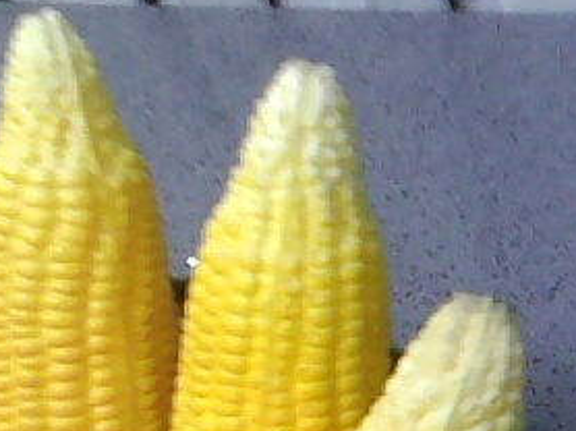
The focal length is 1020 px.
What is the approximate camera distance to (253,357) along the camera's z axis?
0.21 metres

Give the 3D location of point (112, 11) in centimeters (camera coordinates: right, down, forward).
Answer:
(-11.1, -13.0, 70.0)

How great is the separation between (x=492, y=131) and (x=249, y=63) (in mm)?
169

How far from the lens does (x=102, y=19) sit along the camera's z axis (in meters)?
0.70

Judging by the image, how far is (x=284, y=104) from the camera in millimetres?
207

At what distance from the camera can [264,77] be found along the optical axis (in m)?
0.59

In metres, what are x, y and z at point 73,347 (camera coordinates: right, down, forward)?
(-0.049, 0.031, 0.245)

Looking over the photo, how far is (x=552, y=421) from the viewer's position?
0.37m

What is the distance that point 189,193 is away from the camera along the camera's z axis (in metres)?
0.54

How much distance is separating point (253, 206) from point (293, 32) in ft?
1.39

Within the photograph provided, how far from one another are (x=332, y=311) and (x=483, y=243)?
25.1 cm

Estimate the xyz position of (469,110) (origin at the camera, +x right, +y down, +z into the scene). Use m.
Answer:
(0.090, -0.052, 0.513)

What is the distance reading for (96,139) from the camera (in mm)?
249

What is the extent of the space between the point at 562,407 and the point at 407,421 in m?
0.22

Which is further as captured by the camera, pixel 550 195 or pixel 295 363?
pixel 550 195

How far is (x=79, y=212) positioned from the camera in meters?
0.24

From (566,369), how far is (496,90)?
181 mm

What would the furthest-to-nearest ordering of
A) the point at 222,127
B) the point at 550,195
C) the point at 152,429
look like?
the point at 222,127 → the point at 550,195 → the point at 152,429

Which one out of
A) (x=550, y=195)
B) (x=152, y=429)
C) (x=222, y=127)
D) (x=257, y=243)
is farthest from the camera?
(x=222, y=127)

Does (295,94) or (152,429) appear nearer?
(295,94)

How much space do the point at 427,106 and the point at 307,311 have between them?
1.099 ft

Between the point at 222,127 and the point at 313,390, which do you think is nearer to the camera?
the point at 313,390

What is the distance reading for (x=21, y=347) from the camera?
246mm
